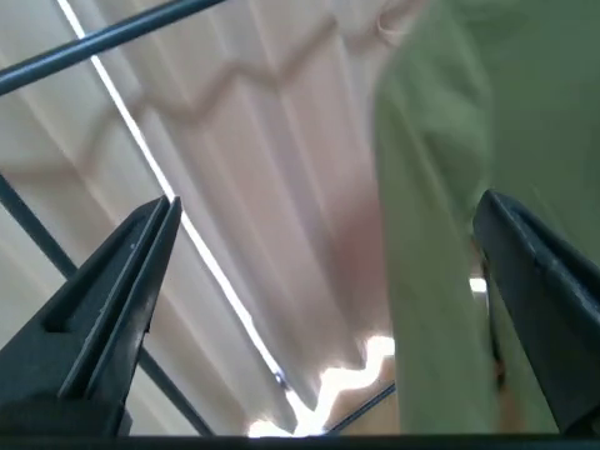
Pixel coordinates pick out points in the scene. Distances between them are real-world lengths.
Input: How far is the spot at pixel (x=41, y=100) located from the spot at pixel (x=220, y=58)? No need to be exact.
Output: Roughly 27 cm
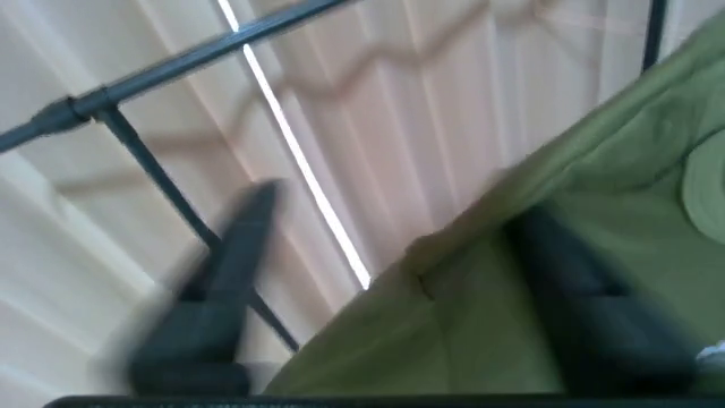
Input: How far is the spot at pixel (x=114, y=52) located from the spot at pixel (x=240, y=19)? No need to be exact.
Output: Roughly 19 cm
